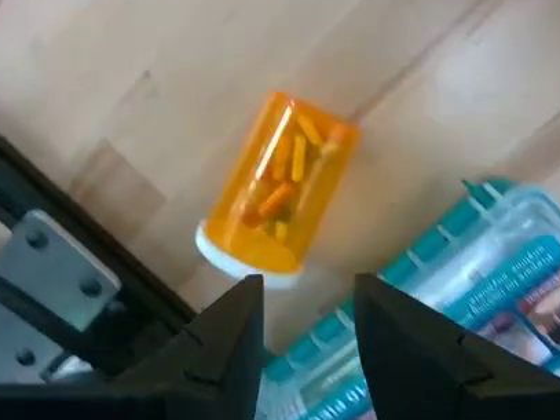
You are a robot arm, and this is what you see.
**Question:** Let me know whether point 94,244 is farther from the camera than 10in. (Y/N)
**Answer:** N

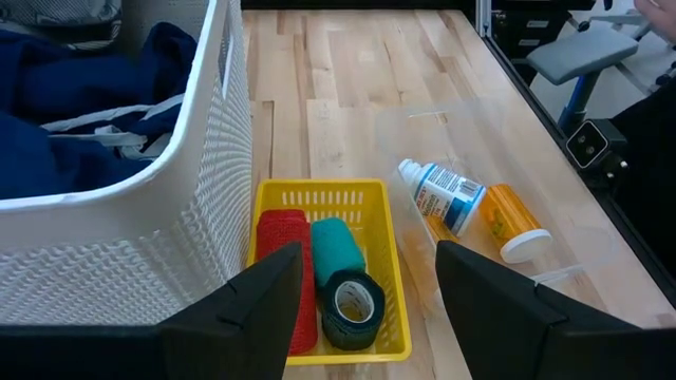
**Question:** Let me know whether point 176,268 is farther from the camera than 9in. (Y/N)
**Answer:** N

